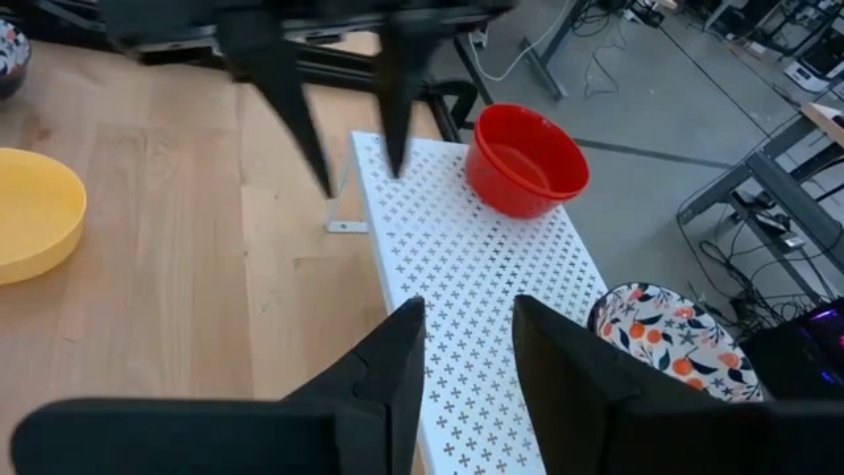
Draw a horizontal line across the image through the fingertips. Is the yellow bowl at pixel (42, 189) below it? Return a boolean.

False

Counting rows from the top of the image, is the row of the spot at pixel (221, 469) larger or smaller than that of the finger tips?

Larger

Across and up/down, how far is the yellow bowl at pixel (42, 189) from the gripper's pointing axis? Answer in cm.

34.6cm left / 3.3cm down

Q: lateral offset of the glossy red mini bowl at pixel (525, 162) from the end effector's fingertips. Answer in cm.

9.7cm right

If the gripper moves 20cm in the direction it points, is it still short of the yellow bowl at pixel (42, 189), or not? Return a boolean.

True

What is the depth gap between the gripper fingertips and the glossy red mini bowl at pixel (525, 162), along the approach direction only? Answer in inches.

14.2in

